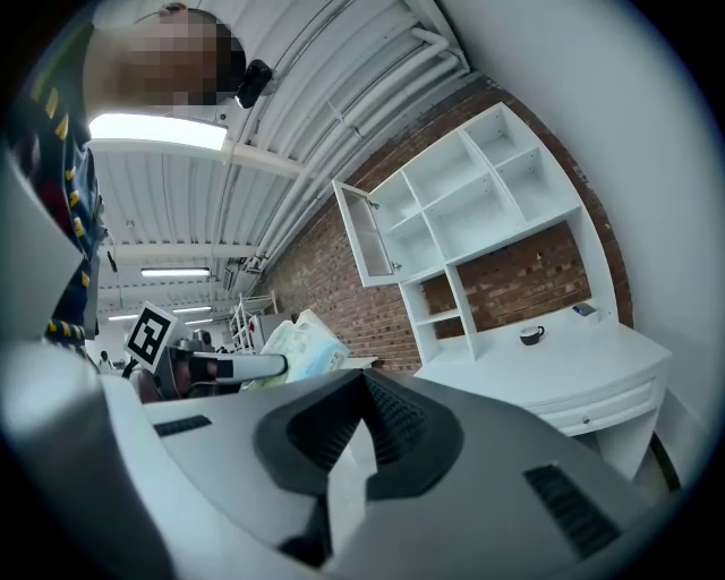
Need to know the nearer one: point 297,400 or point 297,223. point 297,400
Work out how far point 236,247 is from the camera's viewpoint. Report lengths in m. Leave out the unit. 2.71
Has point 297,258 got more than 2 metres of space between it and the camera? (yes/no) yes
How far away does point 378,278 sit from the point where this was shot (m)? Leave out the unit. 0.87
